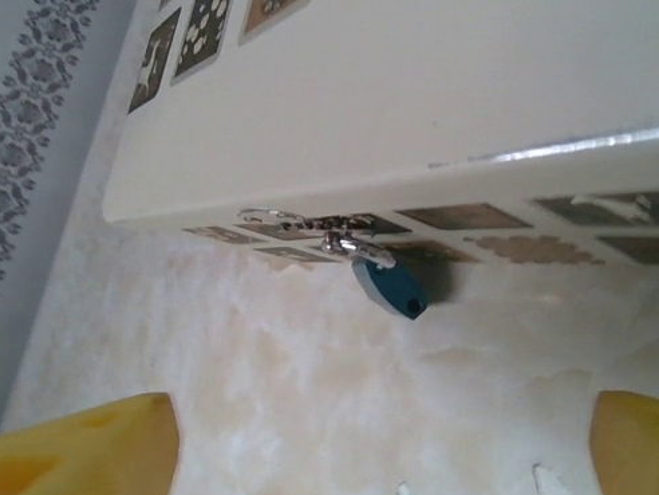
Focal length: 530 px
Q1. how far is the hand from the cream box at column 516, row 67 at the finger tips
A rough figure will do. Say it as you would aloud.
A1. six centimetres

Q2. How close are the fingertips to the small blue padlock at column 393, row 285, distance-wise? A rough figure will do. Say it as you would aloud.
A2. eight centimetres

